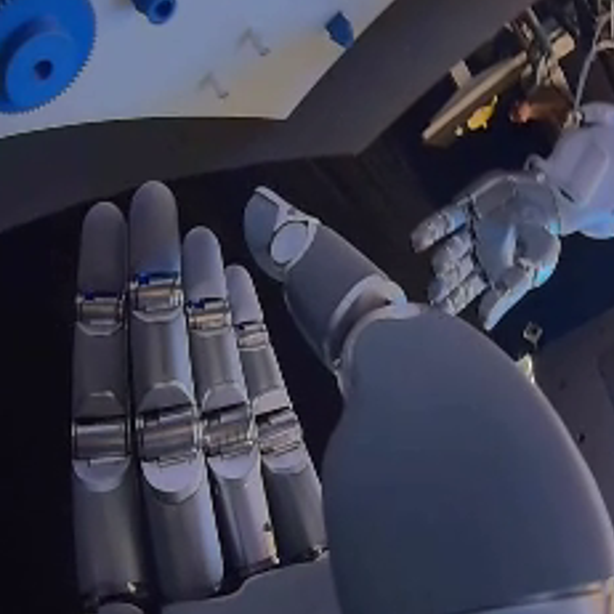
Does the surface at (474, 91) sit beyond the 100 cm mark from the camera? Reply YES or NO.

YES

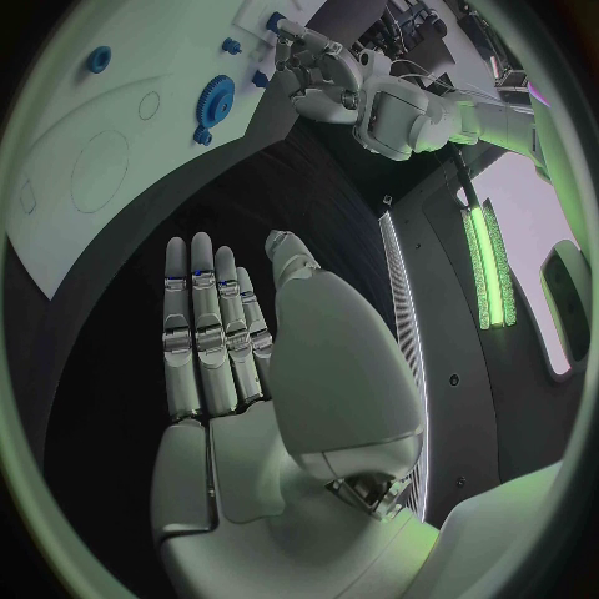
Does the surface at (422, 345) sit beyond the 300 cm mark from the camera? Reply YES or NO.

NO

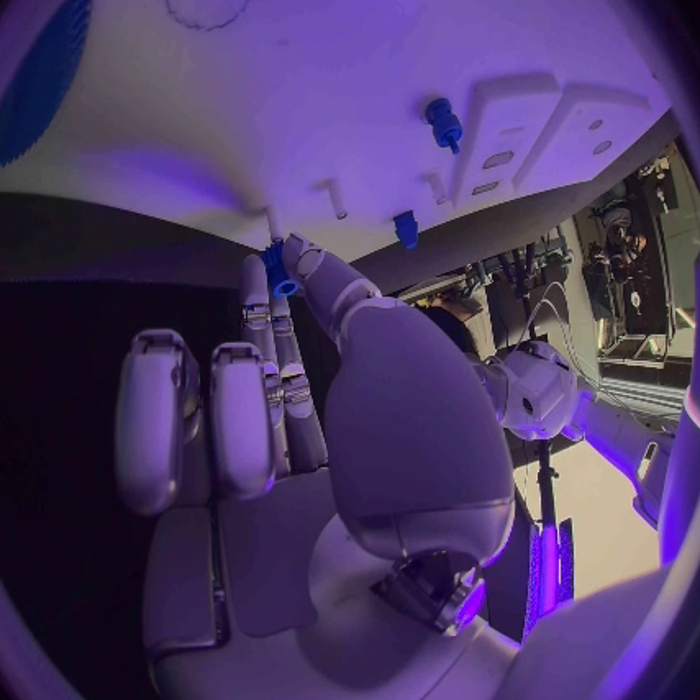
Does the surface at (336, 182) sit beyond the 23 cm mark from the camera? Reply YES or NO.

NO

